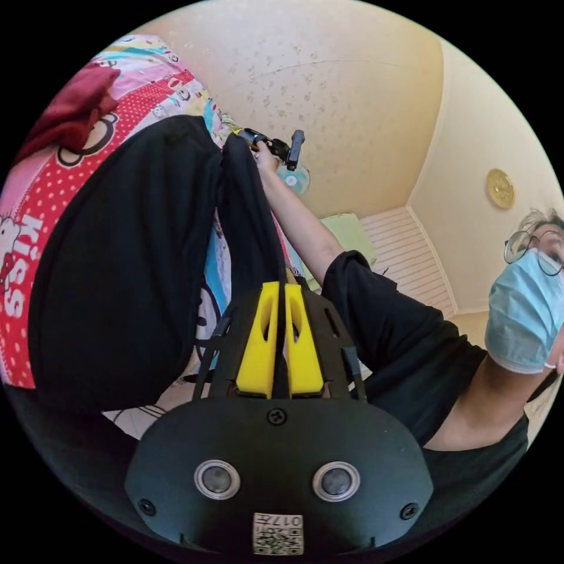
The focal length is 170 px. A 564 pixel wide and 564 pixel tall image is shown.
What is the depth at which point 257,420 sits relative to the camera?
45 millimetres

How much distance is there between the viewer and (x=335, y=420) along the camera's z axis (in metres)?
0.045

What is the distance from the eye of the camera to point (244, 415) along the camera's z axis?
0.046 m

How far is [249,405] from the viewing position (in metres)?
0.049

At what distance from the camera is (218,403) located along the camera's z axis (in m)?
0.049
